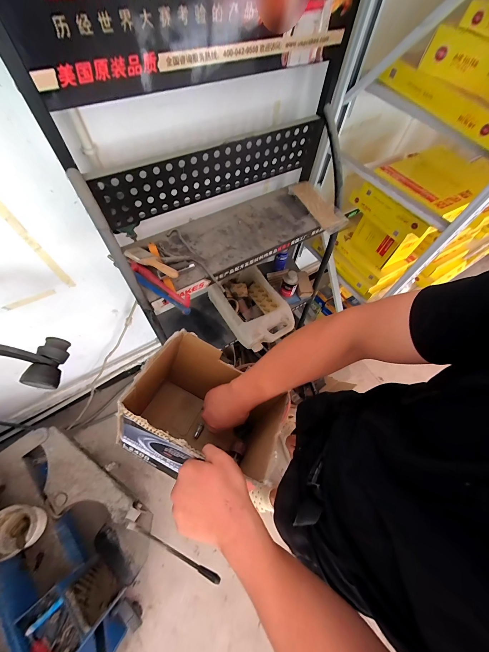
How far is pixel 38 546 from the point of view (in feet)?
2.512

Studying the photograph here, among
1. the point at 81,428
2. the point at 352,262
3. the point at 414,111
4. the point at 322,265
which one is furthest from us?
the point at 322,265

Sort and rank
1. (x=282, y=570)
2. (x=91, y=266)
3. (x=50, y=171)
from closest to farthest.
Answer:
(x=282, y=570)
(x=50, y=171)
(x=91, y=266)

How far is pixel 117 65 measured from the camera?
411mm

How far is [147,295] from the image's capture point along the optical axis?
2.071 ft

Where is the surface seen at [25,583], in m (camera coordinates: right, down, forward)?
(-0.624, 0.735, 0.713)

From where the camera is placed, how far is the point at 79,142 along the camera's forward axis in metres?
0.513

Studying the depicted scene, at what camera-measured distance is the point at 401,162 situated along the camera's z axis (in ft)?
2.919

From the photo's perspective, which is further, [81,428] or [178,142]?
[81,428]

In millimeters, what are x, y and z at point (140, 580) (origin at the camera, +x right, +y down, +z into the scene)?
(-418, 1026, 1009)

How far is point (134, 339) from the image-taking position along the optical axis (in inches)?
47.87

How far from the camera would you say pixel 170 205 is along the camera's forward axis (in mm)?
660

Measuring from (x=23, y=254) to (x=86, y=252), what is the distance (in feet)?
0.465

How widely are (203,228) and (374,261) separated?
0.665m

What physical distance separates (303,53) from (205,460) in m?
0.812

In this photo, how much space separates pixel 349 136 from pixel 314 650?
1302mm

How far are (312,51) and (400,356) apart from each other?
26.84 inches

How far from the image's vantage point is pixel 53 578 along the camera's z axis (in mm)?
758

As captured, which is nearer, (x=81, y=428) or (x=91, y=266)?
(x=91, y=266)

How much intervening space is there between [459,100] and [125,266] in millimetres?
811

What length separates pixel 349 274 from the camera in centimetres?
104.2

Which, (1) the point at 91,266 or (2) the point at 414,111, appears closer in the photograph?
(2) the point at 414,111

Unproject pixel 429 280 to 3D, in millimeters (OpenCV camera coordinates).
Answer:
(768, -188, 1040)
